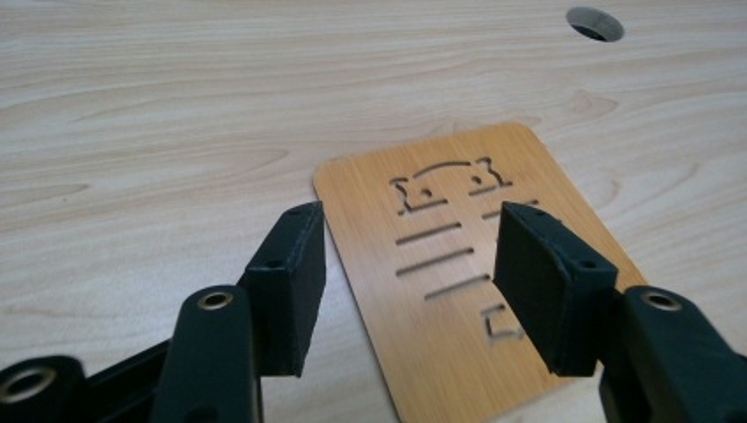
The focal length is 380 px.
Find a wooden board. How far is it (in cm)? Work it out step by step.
Position in the image: (413, 196)
Edge pixels: (443, 138), (537, 394)
Size in pixels = sqrt((537 - 443)^2 + (394 - 138)^2) = 273 px
Actual size ≈ 14.0 cm
Depth = focal length * actual size / size in pixels = 380 * 14.0 / 273 = 19.5 cm
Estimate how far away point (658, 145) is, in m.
0.25
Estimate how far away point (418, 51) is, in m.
0.27
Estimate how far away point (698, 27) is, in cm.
33.5
